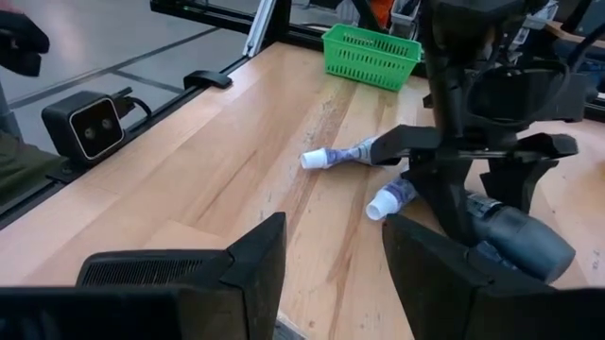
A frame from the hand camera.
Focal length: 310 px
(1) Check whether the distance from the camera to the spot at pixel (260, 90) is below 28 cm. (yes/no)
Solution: no
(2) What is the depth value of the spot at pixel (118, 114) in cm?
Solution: 28.5 cm or so.
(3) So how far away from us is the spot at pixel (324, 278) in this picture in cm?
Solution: 21.3 cm.
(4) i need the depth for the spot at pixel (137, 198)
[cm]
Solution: Its depth is about 24.4 cm.
